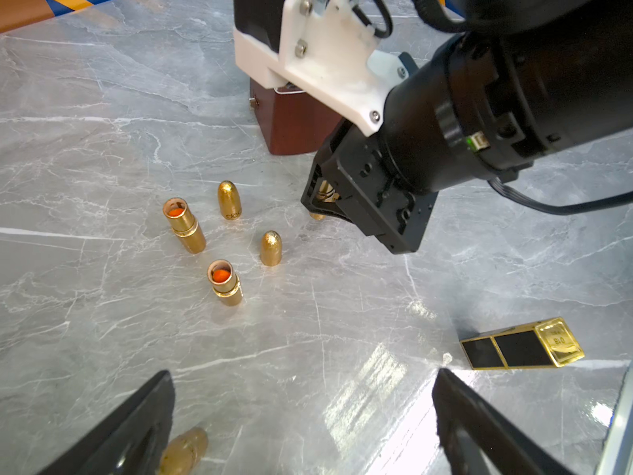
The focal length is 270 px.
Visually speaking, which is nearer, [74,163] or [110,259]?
[110,259]

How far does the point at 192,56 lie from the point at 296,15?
0.293 m

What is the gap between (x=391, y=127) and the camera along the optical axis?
0.133 metres

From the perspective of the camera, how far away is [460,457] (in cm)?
8.6

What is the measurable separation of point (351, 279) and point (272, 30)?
18.3 centimetres

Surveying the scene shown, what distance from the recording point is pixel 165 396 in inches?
3.42

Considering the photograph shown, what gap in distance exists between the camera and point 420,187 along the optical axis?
0.140 metres

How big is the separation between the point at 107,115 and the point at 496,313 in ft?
1.427

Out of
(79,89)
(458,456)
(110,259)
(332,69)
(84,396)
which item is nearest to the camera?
(458,456)

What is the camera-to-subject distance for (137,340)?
0.198m

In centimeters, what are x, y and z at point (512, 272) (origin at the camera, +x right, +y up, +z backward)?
(19.3, -3.2, -27.3)

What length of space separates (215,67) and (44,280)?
0.279m

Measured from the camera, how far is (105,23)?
13.21 inches

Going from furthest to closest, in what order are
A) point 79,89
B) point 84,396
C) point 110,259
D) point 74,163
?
point 79,89 → point 74,163 → point 110,259 → point 84,396

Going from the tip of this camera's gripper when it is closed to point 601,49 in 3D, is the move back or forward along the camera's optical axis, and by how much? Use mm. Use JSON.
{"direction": "back", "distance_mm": 21}

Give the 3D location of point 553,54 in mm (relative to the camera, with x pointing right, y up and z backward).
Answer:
(72, 52, -83)

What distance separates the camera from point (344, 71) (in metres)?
0.130

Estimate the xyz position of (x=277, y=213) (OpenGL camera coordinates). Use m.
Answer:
(-0.039, 0.023, -0.260)

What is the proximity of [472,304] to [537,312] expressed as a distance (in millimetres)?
64

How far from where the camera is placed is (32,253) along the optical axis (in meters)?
0.210

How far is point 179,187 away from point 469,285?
293mm

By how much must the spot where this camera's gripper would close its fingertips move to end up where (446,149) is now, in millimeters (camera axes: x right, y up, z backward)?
(60, 84, -20)

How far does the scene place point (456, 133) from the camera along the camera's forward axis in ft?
0.361

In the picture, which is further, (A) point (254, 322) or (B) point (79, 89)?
(B) point (79, 89)

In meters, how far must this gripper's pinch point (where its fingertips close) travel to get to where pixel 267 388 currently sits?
0.123

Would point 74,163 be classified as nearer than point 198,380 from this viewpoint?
No

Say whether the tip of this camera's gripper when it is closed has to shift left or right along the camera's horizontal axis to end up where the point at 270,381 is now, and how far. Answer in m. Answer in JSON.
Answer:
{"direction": "left", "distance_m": 0.031}
